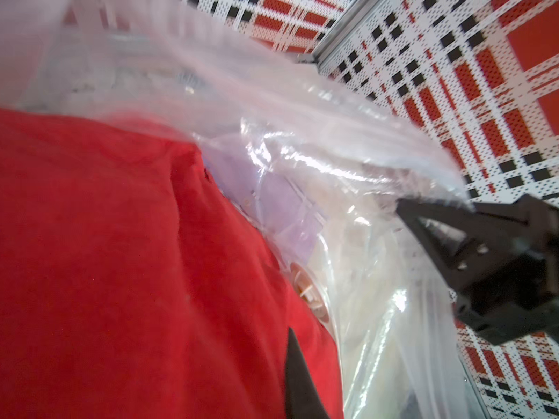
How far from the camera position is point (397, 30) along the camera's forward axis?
537 millimetres

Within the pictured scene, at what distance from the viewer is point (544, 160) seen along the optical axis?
17.69 inches

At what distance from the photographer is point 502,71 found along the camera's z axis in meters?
0.450

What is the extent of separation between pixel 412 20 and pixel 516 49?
0.629ft

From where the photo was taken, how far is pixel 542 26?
15.94 inches

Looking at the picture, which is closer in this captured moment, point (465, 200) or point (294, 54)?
point (465, 200)

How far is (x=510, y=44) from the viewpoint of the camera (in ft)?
1.422

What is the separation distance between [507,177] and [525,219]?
41.1 cm

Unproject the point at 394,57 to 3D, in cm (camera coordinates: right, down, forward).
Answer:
(26.2, -32.9, 55.7)

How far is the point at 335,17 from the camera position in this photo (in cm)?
56.4

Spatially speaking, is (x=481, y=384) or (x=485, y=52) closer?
(x=485, y=52)

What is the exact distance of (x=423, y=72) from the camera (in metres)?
0.530

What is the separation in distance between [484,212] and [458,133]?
1.388 feet

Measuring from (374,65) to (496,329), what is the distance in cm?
58.5

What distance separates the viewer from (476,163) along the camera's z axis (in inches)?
20.35

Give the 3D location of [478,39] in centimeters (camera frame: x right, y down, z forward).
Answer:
(36.7, -29.7, 45.8)

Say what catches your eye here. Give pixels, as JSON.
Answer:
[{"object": "red trousers", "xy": [89, 272]}]

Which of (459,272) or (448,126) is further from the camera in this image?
(448,126)
